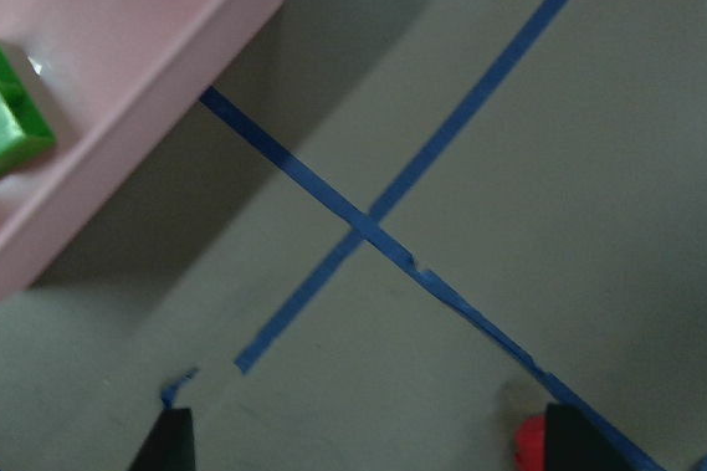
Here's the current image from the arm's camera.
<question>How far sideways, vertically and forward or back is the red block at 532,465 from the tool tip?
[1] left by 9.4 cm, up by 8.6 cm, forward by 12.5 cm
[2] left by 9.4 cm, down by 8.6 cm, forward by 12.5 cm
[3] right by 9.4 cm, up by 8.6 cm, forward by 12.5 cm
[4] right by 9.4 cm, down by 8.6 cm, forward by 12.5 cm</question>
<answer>4</answer>
